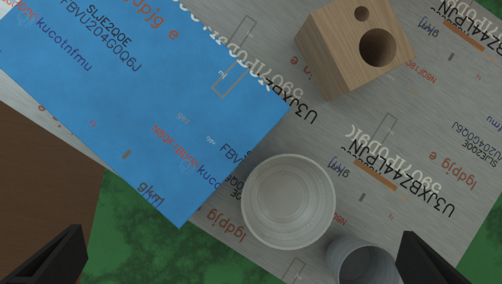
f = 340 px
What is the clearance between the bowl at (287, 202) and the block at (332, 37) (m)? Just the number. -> 0.069
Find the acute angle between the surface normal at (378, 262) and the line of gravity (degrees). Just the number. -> 83
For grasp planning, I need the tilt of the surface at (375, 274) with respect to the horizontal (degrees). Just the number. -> 83
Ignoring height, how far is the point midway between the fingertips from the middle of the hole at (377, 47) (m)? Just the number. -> 0.183
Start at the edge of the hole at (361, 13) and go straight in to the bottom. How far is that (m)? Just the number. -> 0.011
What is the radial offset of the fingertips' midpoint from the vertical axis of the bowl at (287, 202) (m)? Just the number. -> 0.065
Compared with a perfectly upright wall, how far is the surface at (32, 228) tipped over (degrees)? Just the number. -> 90
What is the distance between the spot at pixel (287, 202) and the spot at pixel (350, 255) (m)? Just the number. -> 0.092
